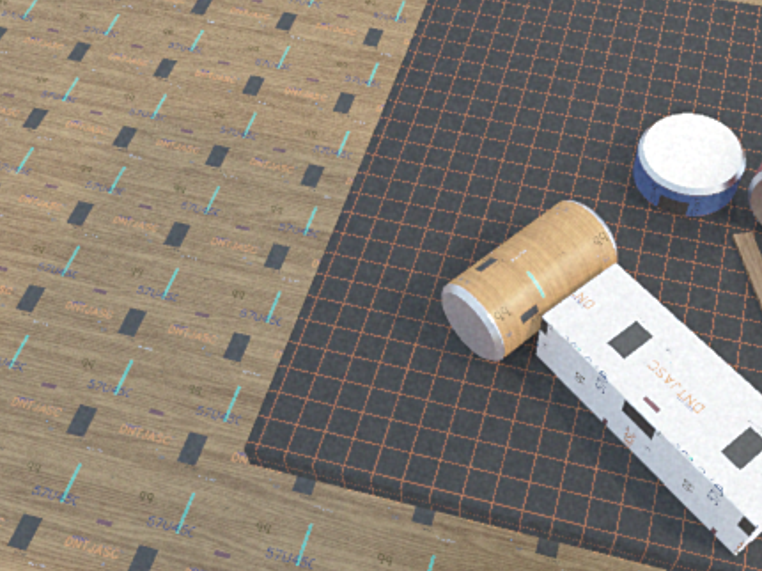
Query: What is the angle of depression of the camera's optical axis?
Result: about 56 deg
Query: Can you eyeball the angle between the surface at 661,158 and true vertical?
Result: about 90 deg
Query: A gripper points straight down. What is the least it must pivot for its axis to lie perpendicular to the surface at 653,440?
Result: about 89 deg
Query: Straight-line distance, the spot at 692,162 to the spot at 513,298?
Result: about 8 inches
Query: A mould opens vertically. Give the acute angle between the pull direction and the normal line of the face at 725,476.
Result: about 0 deg
